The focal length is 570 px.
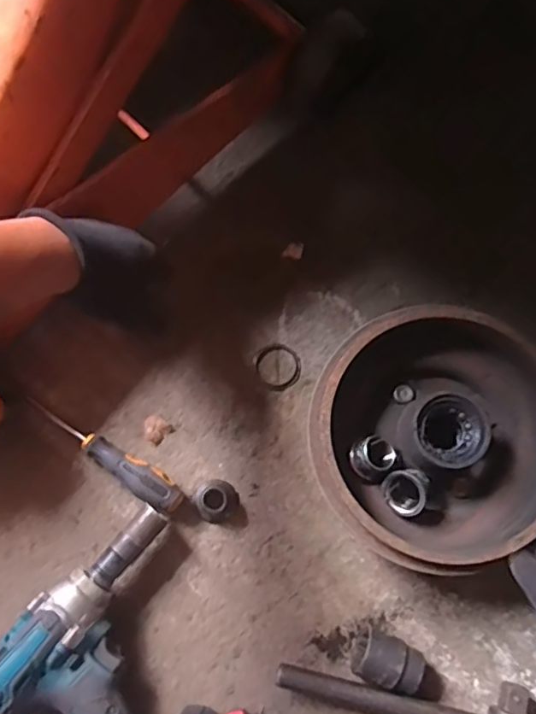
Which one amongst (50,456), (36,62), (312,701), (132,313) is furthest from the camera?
(132,313)

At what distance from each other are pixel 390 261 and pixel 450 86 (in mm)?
173

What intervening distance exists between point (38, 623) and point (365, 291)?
0.445 m

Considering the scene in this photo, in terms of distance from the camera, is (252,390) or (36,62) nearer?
(36,62)

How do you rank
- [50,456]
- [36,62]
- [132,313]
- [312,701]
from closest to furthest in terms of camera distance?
[36,62], [312,701], [50,456], [132,313]

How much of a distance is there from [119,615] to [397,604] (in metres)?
0.261

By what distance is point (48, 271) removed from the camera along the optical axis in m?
0.374

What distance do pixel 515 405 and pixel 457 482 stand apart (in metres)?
0.093

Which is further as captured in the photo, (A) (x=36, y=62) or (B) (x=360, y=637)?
(B) (x=360, y=637)

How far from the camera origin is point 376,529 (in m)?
0.459

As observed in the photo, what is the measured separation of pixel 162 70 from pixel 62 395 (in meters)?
0.368

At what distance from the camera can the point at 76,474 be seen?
1.822 ft

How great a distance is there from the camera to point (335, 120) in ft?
2.077

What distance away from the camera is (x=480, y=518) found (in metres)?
0.503

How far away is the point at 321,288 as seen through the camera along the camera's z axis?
2.035 ft

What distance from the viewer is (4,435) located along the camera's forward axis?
0.552 m

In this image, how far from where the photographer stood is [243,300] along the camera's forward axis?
0.621m

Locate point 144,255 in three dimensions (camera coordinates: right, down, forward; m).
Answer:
(-0.101, -0.082, 0.477)

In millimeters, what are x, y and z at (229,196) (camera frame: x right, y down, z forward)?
(-42, -176, 652)

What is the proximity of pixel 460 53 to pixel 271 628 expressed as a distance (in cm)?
57.4

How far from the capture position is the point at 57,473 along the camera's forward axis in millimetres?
555

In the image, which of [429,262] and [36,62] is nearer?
[36,62]

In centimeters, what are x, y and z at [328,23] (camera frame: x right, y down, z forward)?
(6.1, -33.1, 59.9)
